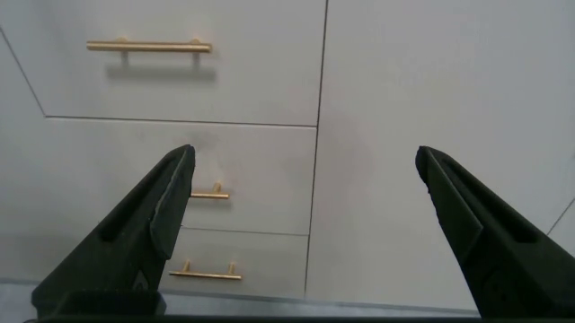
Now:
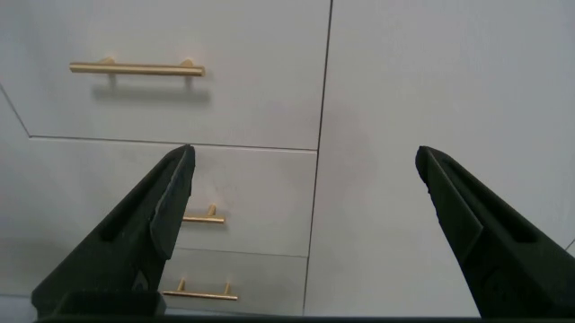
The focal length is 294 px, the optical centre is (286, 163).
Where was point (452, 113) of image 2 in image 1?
[442, 88]
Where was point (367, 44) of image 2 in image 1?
[362, 21]
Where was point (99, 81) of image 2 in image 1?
[112, 59]
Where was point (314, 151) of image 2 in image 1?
[313, 127]
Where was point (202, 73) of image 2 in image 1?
[209, 49]
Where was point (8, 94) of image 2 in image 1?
[27, 74]
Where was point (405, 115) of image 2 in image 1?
[399, 90]
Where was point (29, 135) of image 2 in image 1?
[44, 115]
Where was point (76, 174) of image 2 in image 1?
[88, 153]
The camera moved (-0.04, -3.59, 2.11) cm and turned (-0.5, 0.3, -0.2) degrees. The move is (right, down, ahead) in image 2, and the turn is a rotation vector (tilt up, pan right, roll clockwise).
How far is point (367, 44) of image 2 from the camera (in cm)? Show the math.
In image 1: (362, 21)
Lens distortion: small
Without the rotation = (362, 21) rotated by (0.5, -0.3, 0.2) degrees = (361, 18)
Disparity in y = 18 - 44 = -26 px
Pixels from centre = 18 - 163 = -145 px
Depth = (focal length × move down - pixels from centre × move ahead) / disparity = (294 × (-3.59) - (-145) × 2.11) / (-26) = (-1055.46 - (-305.95)) / (-26) = -749.51 / (-26) = 28.8 cm
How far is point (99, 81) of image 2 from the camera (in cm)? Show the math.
In image 1: (112, 59)
Lens distortion: small
Without the rotation = (112, 59) rotated by (0.5, -0.3, 0.2) degrees = (110, 55)
Disparity in y = 55 - 81 = -26 px
Pixels from centre = 55 - 163 = -108 px
Depth = (focal length × move down - pixels from centre × move ahead) / disparity = (294 × (-3.59) - (-108) × 2.11) / (-26) = (-1055.46 - (-227.88)) / (-26) = -827.58 / (-26) = 31.8 cm
